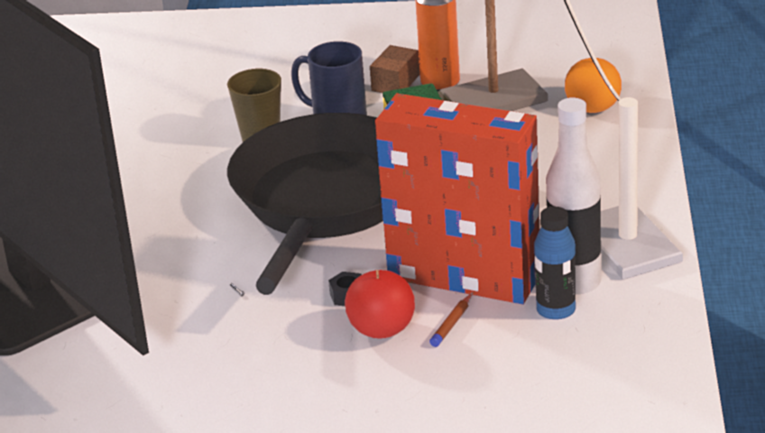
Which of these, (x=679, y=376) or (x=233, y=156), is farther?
(x=233, y=156)

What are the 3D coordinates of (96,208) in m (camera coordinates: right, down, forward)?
(-0.291, -0.008, 2.047)

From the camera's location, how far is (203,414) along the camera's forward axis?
2.134 m

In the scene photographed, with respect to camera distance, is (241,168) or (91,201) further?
(241,168)

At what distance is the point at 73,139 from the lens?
2025mm

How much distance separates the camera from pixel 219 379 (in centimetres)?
218.3

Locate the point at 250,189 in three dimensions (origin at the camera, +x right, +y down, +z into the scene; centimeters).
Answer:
(-16.3, -3.3, 247.9)

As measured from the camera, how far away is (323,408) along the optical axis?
6.988ft

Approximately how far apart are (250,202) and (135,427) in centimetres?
37.1

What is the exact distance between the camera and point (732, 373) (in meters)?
3.187

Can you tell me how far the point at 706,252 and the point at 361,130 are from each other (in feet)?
3.643

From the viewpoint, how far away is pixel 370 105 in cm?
264.8

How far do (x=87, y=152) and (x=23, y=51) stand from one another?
12.9 cm

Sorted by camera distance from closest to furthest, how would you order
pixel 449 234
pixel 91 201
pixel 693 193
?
pixel 91 201 → pixel 449 234 → pixel 693 193

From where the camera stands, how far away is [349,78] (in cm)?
253.0

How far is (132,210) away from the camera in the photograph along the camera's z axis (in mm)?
2474

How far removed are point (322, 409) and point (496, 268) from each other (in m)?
0.267

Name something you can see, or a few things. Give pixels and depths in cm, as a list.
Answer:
- cup [255,99]: 252.0 cm
- bottle [577,192]: 219.2 cm
